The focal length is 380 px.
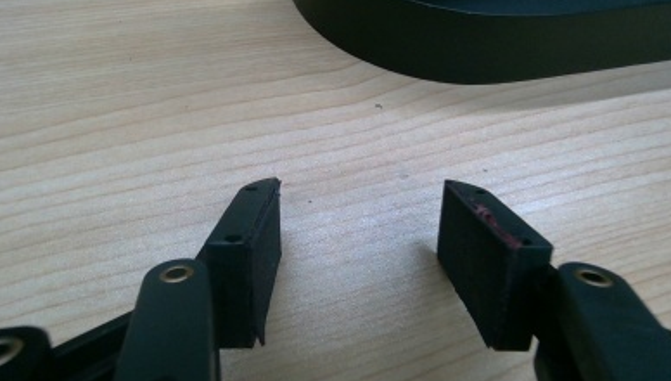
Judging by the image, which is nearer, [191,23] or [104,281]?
[104,281]

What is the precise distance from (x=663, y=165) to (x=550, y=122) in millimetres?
38

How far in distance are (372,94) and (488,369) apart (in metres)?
0.096

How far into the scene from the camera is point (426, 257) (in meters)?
0.110

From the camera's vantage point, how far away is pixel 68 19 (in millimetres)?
156

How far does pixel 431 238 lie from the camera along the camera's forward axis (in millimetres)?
113

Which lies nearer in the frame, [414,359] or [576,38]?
[414,359]

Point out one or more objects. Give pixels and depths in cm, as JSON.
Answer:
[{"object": "black oval tray", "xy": [493, 47], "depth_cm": 13.1}]

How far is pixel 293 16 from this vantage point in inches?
6.44

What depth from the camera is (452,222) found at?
0.288 ft

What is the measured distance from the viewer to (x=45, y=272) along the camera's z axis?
102 millimetres

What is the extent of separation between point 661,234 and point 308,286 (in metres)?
0.109

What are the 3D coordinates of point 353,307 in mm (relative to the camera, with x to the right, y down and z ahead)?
(5, 31, 101)

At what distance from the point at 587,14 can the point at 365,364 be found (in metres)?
0.129

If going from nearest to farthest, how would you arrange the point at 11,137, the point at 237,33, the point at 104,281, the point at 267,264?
the point at 267,264, the point at 104,281, the point at 11,137, the point at 237,33

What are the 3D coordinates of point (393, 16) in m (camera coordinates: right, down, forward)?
(0.020, -0.060, 0.129)

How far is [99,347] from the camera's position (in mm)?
59

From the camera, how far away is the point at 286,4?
6.60 inches
